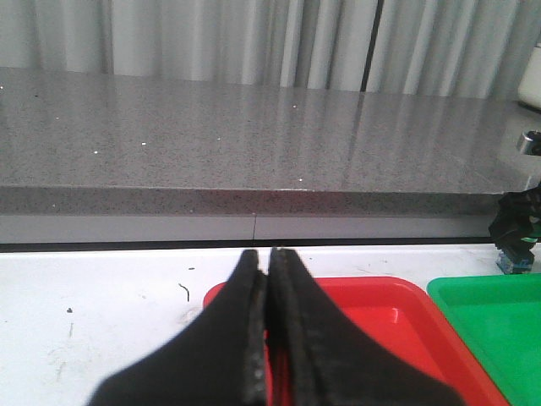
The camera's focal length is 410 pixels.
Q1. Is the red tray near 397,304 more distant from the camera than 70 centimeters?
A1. No.

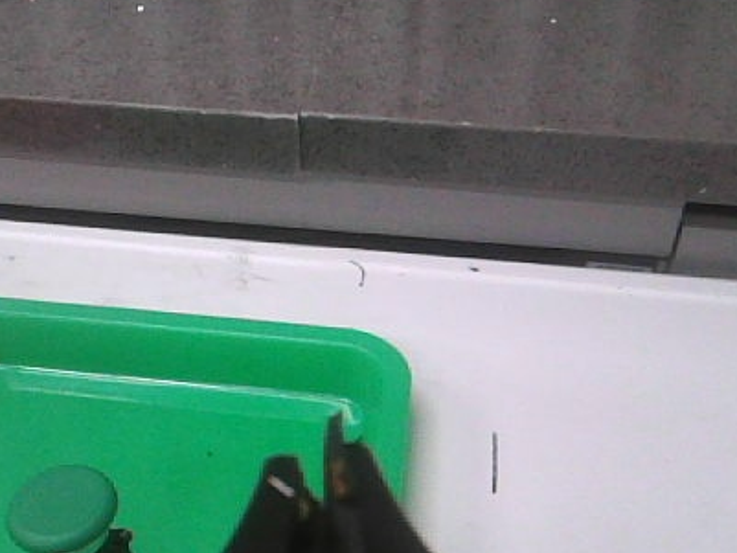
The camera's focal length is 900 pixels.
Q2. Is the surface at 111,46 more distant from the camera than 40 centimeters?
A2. Yes.

